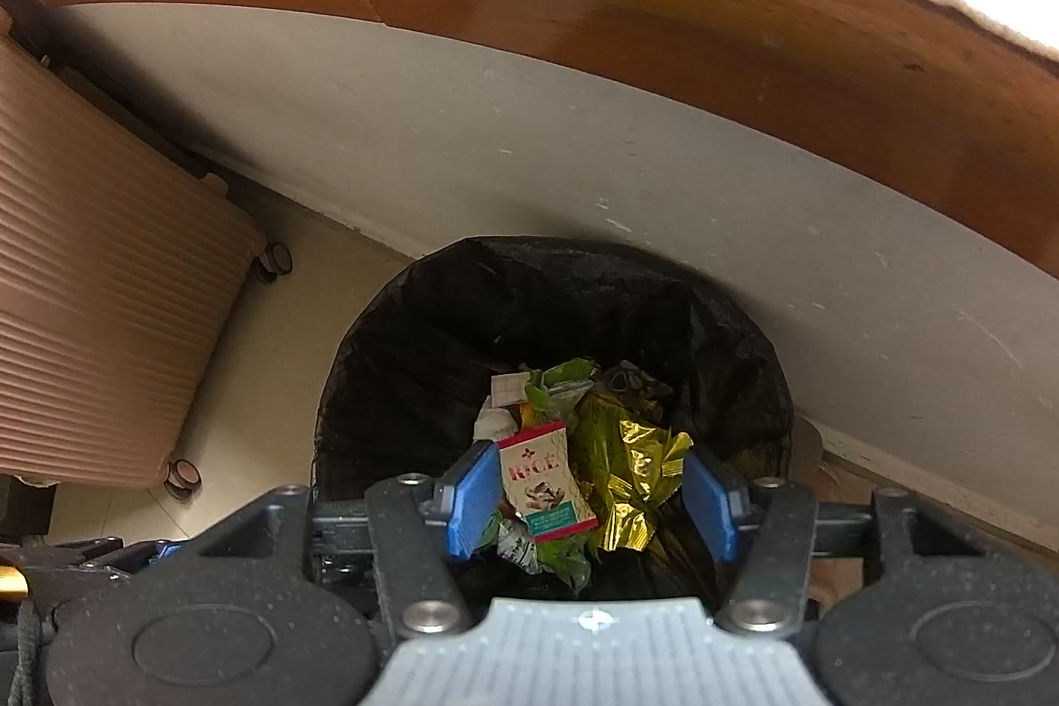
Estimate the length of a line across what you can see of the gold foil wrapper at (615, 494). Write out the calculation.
Actual size ≈ 10.7 cm
Opposite edges: (601, 549), (636, 420)
Size in pixels = √((636 − 601)² + (549 − 420)²) = 134 px
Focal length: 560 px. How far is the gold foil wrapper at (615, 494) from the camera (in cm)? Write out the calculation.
Depth = focal length × actual size / size in pixels = 560 × 10.7 / 134 = 44.7 cm
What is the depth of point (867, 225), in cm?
18.7
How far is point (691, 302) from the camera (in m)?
0.34
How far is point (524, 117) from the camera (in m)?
0.24
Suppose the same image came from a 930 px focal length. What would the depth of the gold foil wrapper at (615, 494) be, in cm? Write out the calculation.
Depth = focal length × actual size / size in pixels = 930 × 10.7 / 134 = 74.3 cm
